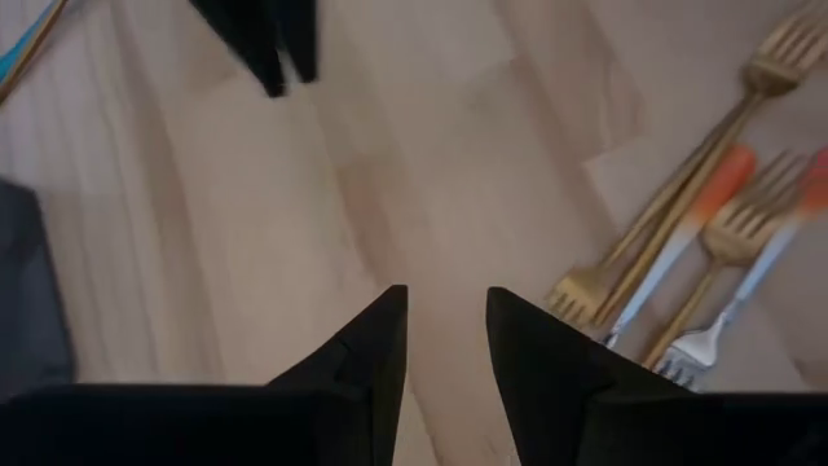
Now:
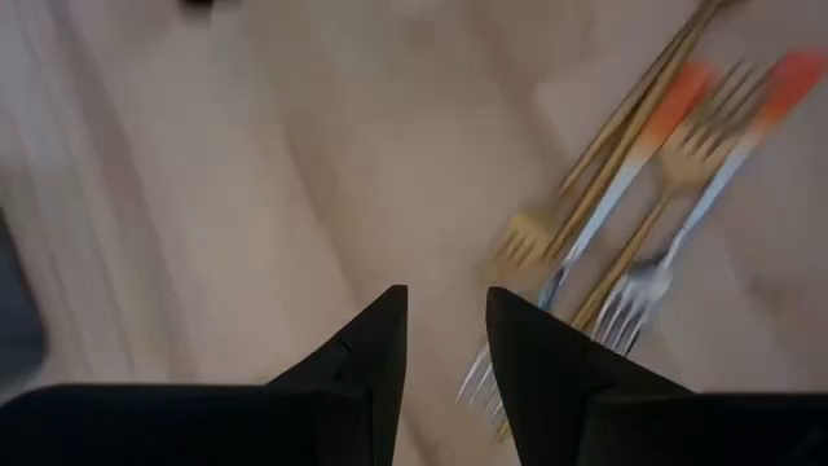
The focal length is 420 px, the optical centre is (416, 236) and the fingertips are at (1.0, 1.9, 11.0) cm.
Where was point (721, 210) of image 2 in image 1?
[767, 287]
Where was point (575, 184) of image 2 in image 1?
[623, 254]
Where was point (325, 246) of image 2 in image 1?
[369, 289]
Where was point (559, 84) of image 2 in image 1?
[609, 159]
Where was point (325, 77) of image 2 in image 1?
[385, 135]
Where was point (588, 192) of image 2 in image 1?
[636, 263]
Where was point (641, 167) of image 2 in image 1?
[689, 242]
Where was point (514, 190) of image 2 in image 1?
[563, 256]
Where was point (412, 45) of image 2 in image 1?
[470, 113]
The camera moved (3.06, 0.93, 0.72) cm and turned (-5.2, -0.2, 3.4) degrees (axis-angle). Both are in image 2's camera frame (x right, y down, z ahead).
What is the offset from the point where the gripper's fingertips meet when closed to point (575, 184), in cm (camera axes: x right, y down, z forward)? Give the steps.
Match in image 1: (623, 254)
Lens distortion: small
Without the rotation = (623, 254) rotated by (5.2, 0.2, -3.4) degrees = (625, 203)
Shift in x = 625 - 575 = 50 px
Pixels from centre = 625 - 416 = 209 px
Depth = (focal length * move right - pixels from centre * move ahead) / shift = (420 * 3.06 - 209 * 0.72) / 50 = (1285.2 - 150.48) / 50 = 1134.72 / 50 = 22.7 cm
Right of the camera = (x - centre x) * depth / focal length = (575 - 416) * 22.7 / 420 = 8.6 cm
Down from the camera = (y - centre y) * depth / focal length = (184 - 236) * 22.7 / 420 = -2.8 cm
From the fingertips = (right, down, depth) - fingertips = (8.6, -2.8, 22.7) - (1.0, 1.9, 11.0) = (7.6, -4.7, 11.7) cm
Between the fingers? no
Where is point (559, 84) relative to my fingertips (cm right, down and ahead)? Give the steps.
Match in image 1: (609, 159)
Lens distortion: small
Without the rotation = (609, 159) rotated by (5.2, 0.2, -3.4) degrees = (609, 107)
Shift in x = 609 - 559 = 50 px
Pixels from centre = 609 - 416 = 193 px
Depth = (focal length * move right - pixels from centre * move ahead) / shift = (420 * 3.06 - 193 * 0.72) / 50 = (1285.2 - 138.96) / 50 = 1146.24 / 50 = 22.9 cm
Right of the camera = (x - centre x) * depth / focal length = (559 - 416) * 22.9 / 420 = 7.8 cm
Down from the camera = (y - centre y) * depth / focal length = (84 - 236) * 22.9 / 420 = -8.3 cm
From the fingertips = (right, down, depth) - fingertips = (7.8, -8.3, 22.9) - (1.0, 1.9, 11.0) = (6.8, -10.2, 11.9) cm
Between the fingers? no
